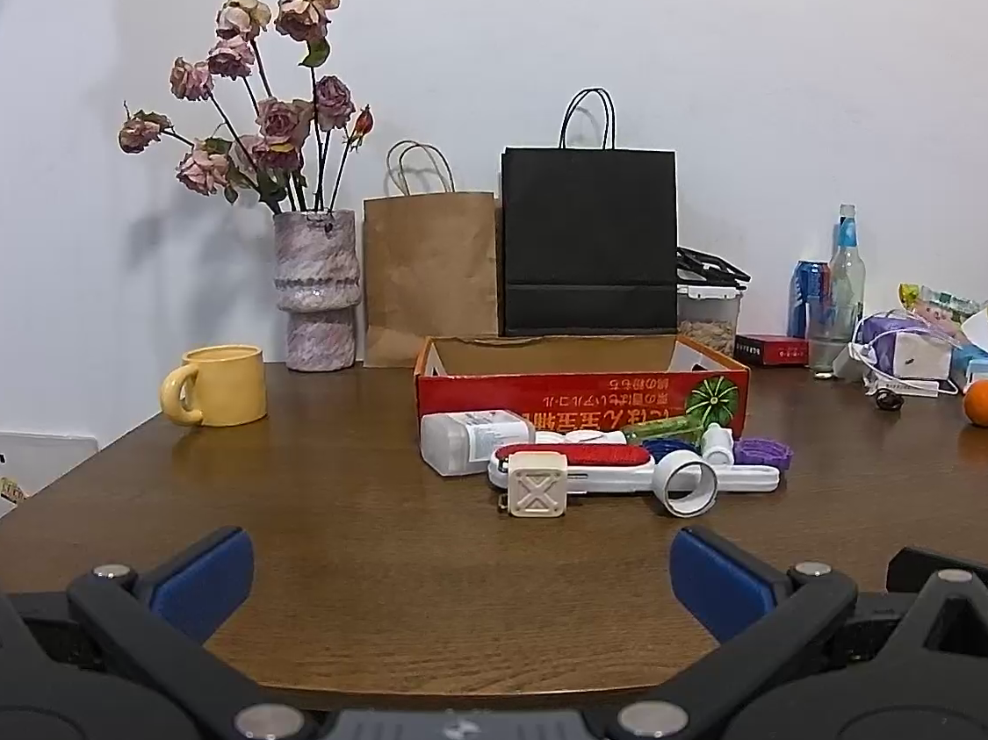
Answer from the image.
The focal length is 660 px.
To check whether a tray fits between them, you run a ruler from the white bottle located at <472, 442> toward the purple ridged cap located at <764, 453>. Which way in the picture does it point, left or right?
right
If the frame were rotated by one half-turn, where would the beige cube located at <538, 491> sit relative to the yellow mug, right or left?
left
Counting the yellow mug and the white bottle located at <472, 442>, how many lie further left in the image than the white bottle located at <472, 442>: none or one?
one
